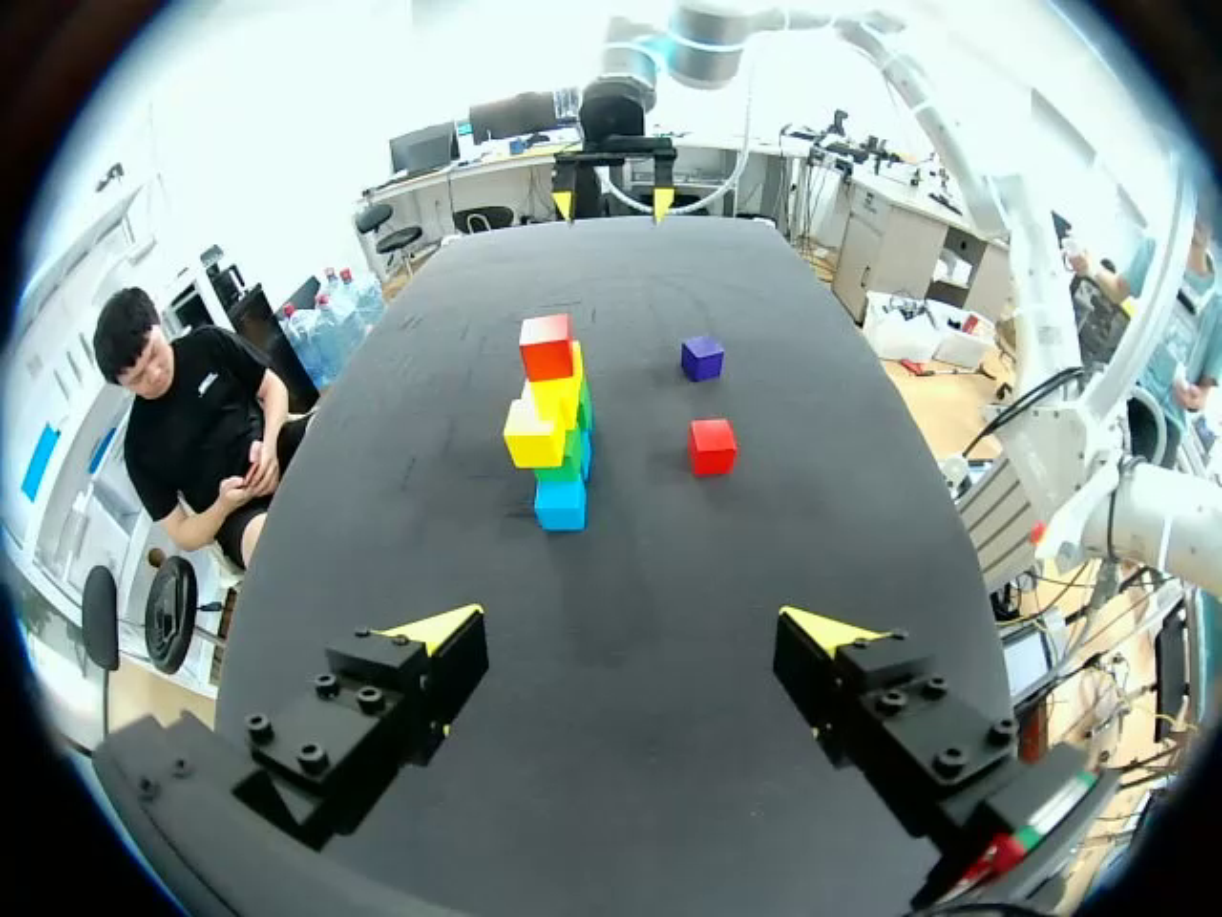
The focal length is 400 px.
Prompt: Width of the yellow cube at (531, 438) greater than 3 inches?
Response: No

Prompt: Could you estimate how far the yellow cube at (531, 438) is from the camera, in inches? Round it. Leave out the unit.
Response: 9

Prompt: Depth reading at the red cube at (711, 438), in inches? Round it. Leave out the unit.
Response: 12

